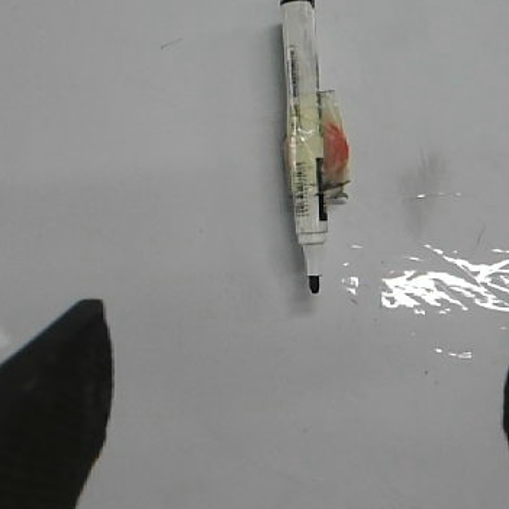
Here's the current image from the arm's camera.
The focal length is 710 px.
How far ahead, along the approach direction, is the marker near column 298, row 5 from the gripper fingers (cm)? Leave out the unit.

22.1

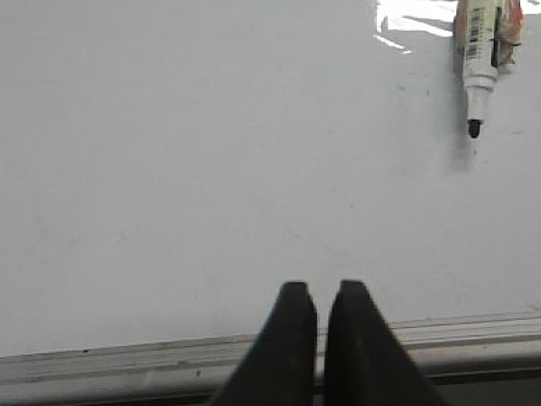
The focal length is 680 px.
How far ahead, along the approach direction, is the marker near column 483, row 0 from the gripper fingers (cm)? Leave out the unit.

20.4

